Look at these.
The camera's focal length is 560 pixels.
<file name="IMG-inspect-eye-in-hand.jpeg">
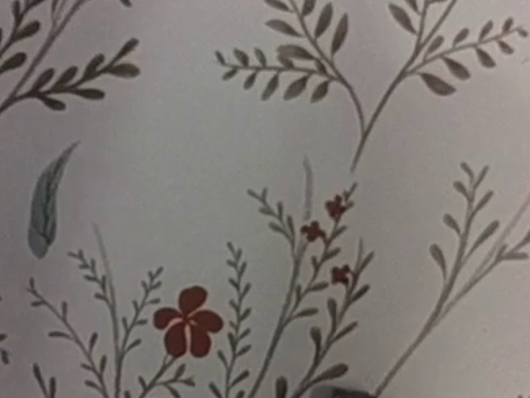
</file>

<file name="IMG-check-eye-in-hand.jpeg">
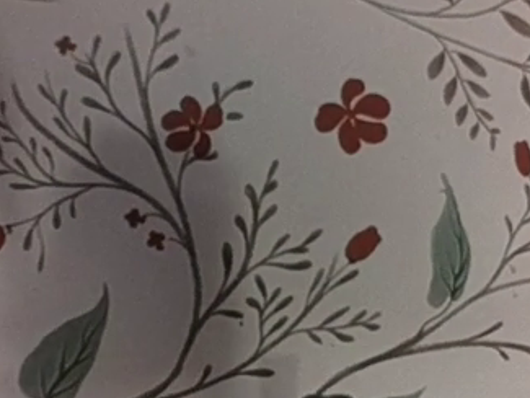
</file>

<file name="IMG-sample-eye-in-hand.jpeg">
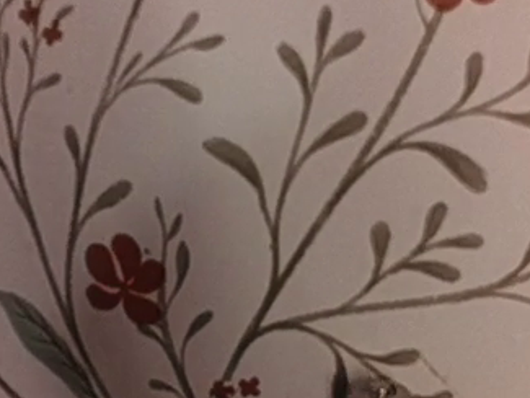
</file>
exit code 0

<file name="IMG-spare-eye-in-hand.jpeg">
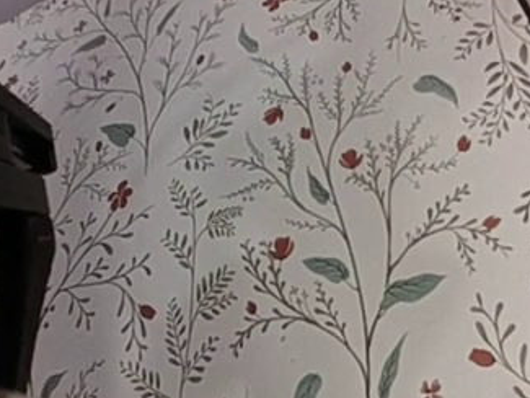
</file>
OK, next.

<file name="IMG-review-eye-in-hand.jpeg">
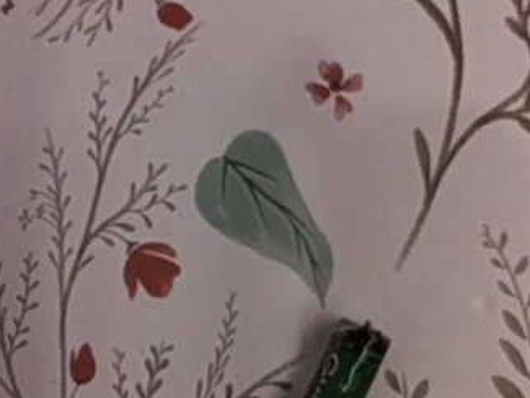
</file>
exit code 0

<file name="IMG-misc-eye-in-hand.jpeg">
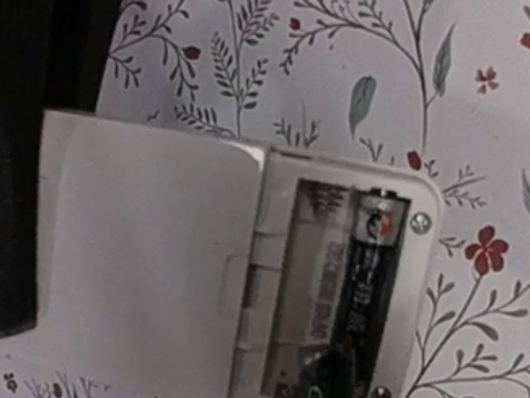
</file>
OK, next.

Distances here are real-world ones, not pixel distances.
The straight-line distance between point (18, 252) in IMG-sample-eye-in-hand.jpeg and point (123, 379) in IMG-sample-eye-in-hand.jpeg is 2.9 cm.
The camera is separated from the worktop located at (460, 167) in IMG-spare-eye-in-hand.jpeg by 25.2 cm.
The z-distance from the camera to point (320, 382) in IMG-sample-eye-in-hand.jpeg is 8.8 cm.
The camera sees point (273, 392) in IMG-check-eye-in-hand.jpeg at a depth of 12.6 cm.
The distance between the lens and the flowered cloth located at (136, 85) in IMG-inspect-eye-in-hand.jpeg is 11.1 cm.
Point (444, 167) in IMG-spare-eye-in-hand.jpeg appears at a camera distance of 25.5 cm.
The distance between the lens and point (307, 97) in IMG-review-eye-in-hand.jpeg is 10.5 cm.
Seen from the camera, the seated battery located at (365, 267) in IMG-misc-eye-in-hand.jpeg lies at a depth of 10.3 cm.
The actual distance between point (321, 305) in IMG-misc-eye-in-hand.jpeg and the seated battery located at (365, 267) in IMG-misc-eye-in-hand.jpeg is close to 1.1 cm.
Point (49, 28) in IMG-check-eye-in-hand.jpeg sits 10.8 cm from the camera.
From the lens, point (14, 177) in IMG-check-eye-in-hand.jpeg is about 11.0 cm away.
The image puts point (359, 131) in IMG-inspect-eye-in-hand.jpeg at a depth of 10.6 cm.
